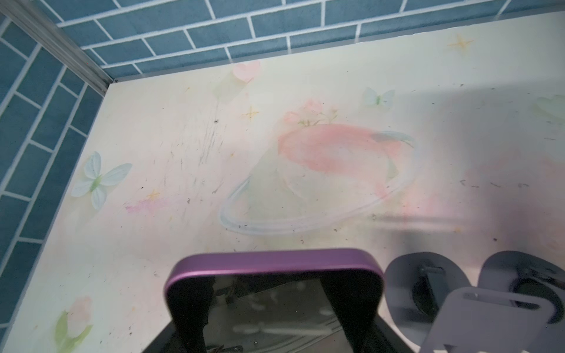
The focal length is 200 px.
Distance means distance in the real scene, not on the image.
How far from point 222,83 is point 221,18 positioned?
0.10 meters

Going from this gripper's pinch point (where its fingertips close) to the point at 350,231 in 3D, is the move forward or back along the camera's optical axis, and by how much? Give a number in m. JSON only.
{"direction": "forward", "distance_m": 0.145}

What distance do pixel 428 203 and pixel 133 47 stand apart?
0.58 metres

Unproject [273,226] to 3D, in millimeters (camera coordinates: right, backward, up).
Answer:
(-2, -260, -42)

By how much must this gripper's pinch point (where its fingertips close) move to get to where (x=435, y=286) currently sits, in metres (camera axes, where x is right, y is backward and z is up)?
(0.152, -0.092, -0.031)

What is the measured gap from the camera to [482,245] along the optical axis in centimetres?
20.8

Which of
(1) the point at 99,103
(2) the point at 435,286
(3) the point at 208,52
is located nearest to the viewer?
(2) the point at 435,286

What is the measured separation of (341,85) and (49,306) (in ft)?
1.76

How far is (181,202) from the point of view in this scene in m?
0.30

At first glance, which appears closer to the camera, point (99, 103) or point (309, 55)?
point (309, 55)

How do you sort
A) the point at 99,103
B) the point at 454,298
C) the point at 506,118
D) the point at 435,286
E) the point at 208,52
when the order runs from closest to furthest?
the point at 454,298, the point at 435,286, the point at 506,118, the point at 208,52, the point at 99,103

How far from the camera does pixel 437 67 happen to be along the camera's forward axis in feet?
0.96

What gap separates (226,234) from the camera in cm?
27.0

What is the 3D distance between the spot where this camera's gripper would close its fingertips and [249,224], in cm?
17.7

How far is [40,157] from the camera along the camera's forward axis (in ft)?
1.22

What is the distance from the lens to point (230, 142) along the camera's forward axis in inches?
12.65

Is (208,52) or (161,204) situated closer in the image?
(161,204)

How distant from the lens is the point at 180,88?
0.39 meters

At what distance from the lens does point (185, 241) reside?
0.28 m

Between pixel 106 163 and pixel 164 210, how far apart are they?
6.72 inches

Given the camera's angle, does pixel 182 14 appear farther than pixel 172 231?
Yes

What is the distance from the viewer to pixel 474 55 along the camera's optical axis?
287 millimetres

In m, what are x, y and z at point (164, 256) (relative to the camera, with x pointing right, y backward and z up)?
(-0.154, -0.277, -0.083)

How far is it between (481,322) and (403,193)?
0.14 metres

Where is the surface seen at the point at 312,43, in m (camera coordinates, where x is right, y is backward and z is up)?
(0.073, -0.380, 0.269)

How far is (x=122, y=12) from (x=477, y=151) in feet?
1.91

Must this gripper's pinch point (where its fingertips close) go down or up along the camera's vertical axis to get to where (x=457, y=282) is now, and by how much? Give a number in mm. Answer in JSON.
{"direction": "down", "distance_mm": 33}
